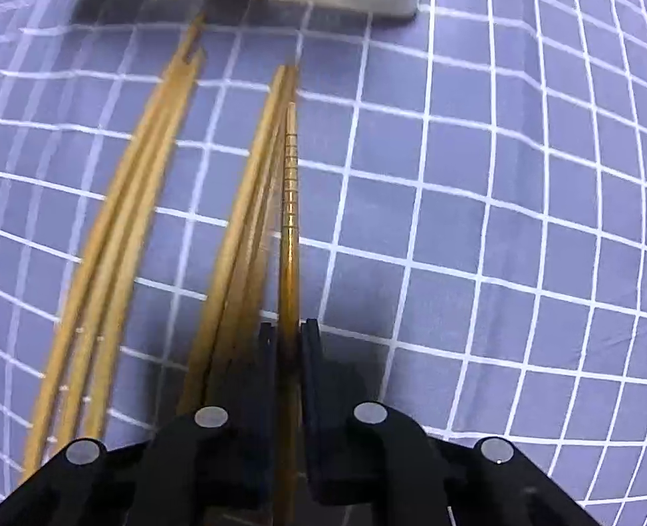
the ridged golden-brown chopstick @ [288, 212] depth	0.137 m
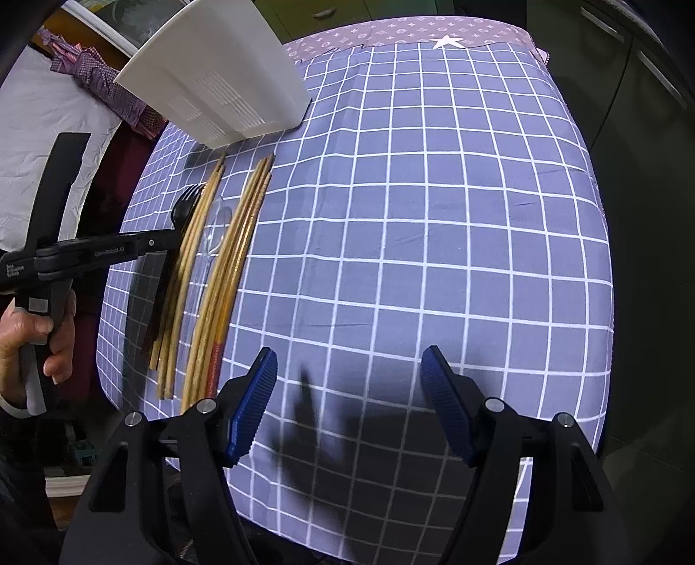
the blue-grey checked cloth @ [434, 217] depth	0.154 m
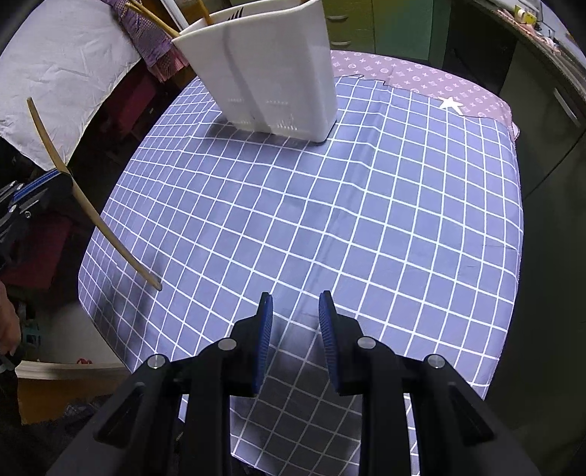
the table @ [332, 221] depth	0.211 m
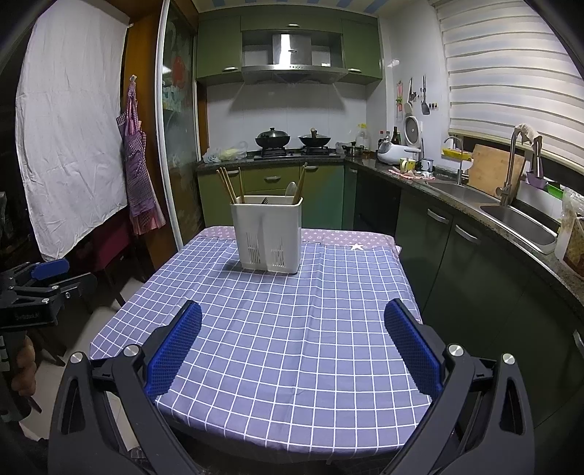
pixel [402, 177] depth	1.073 m
